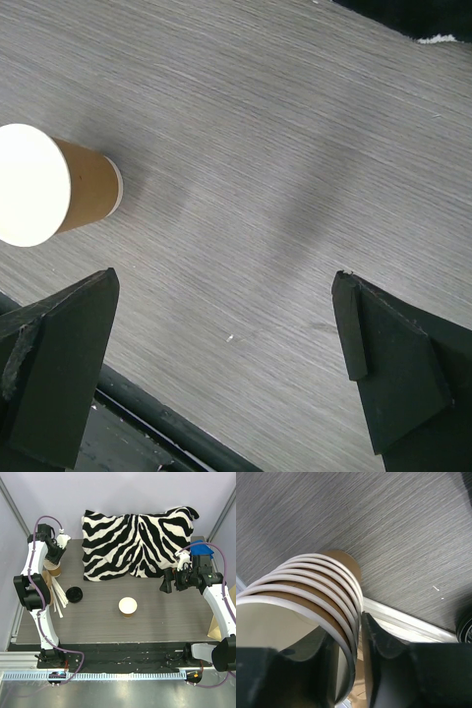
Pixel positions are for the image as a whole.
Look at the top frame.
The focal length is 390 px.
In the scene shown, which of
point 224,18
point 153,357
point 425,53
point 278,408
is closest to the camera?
point 425,53

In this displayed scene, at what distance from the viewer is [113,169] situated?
343 mm

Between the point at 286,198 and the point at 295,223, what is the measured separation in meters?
0.02

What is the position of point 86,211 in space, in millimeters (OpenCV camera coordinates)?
(-116, -20, 298)

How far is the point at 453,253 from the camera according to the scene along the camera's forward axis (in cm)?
28.5

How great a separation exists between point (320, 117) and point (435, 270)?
146 mm

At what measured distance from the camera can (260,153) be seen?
0.32 metres

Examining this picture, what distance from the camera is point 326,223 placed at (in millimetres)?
308

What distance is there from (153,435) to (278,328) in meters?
0.18

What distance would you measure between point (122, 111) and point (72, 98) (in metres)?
0.06

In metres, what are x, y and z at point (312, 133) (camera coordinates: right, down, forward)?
(0.060, -0.080, 0.303)

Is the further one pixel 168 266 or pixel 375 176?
pixel 168 266

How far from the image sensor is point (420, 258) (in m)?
0.29

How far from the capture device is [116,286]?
0.15 m

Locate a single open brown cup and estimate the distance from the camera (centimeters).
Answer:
[38, 188], 27.0 centimeters

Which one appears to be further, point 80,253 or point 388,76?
point 80,253

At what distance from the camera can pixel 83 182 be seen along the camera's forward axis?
0.28 meters

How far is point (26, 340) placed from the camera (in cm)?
8.5
